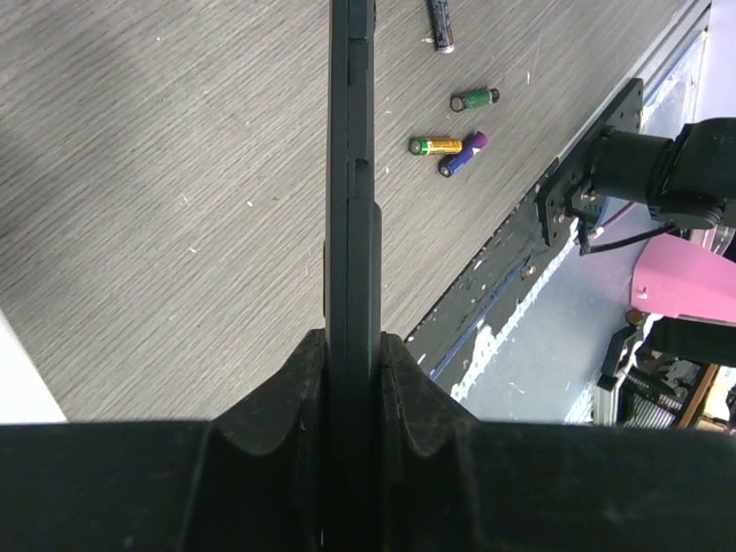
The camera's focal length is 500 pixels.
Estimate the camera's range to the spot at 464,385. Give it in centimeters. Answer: 46.1 centimeters.
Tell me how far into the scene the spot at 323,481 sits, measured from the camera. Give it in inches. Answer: It's about 3.8 inches away.
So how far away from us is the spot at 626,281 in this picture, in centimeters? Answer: 74.9 centimeters or so.
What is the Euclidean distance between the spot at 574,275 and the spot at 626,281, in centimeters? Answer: The distance is about 22.3 centimeters.
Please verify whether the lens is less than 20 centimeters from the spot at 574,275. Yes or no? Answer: No.
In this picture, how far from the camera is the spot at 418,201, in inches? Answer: The camera is 12.9 inches from the spot at 418,201.
